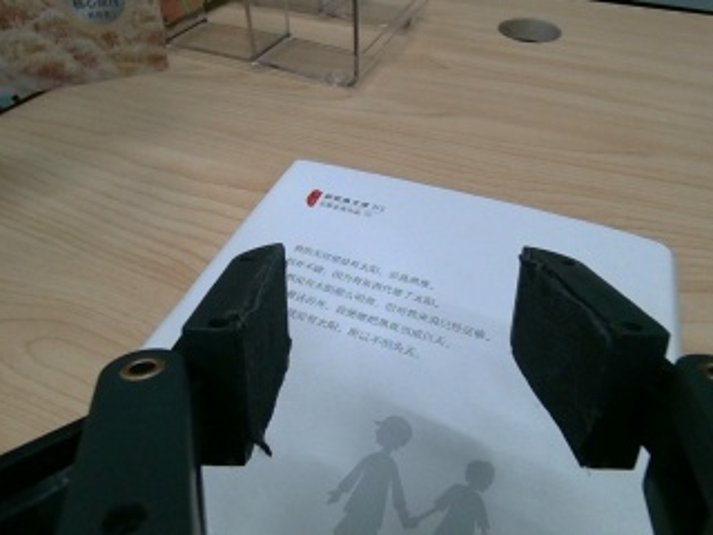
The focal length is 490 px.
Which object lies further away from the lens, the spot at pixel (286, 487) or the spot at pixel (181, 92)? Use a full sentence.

Of the spot at pixel (286, 487) and the spot at pixel (181, 92), the one with the larger depth is the spot at pixel (181, 92).

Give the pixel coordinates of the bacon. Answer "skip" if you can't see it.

skip

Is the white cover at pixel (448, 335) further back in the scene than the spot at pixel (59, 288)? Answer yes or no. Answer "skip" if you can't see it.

No

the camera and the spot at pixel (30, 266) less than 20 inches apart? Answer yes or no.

Yes

